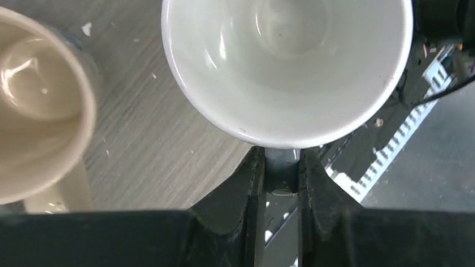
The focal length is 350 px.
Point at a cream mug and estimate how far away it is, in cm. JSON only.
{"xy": [19, 72], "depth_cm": 27.0}
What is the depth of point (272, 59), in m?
0.14
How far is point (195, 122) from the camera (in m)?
0.33
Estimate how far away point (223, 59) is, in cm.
12.6
